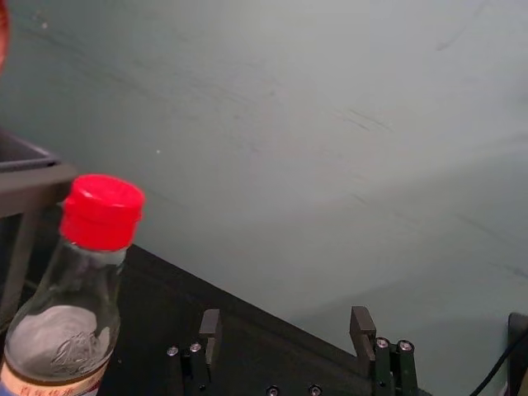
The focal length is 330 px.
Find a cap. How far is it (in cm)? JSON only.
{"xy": [103, 205], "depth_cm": 13.2}
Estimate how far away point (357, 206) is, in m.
0.642
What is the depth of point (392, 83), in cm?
57.9
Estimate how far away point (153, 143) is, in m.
0.692
